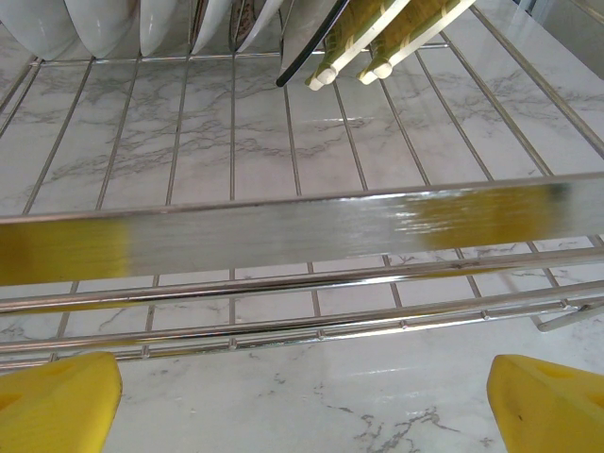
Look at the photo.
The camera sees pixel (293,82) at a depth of 271 millimetres.
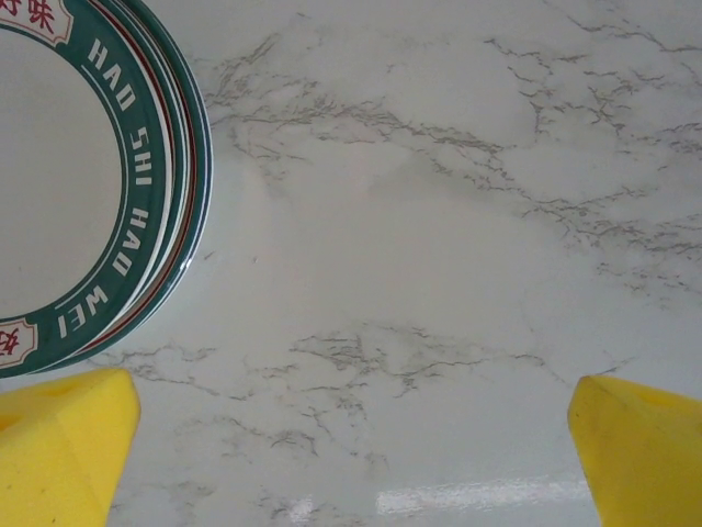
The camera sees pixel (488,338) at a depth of 223 millimetres.
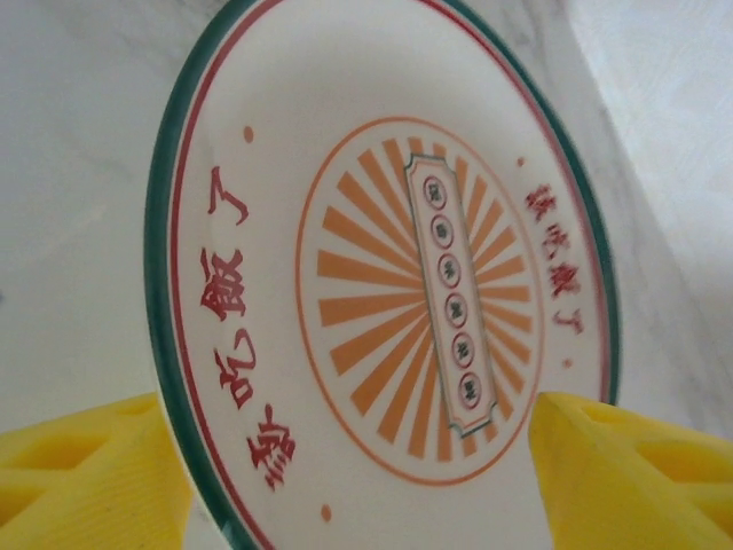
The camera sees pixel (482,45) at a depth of 178 millimetres.
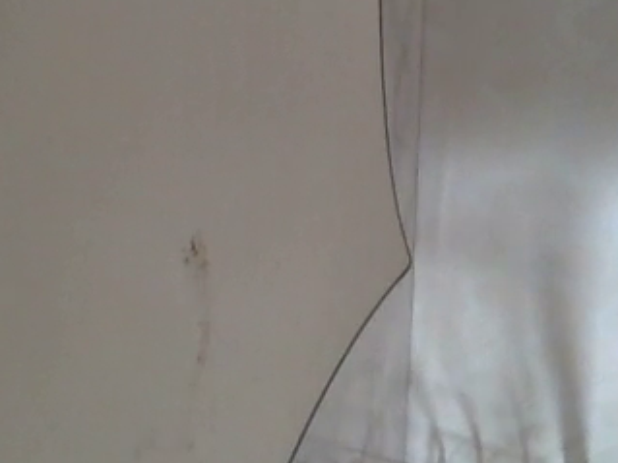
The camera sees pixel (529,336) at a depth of 440 millimetres.
